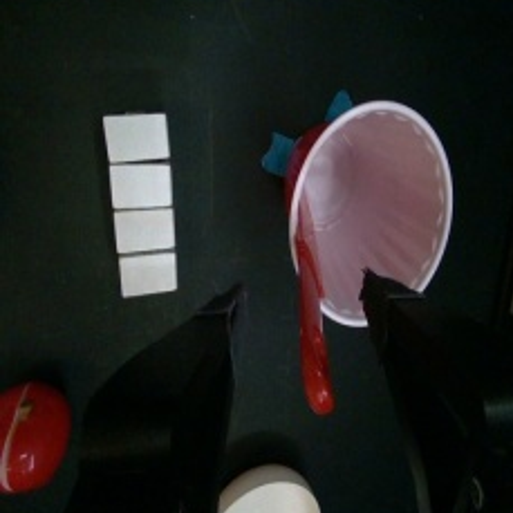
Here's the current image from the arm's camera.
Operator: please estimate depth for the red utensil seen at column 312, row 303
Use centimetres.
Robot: 15 centimetres
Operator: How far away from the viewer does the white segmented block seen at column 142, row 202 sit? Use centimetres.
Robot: 23 centimetres
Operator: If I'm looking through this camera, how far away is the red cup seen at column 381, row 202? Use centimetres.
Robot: 28 centimetres
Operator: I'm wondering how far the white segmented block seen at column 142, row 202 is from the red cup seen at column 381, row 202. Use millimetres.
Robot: 179 millimetres
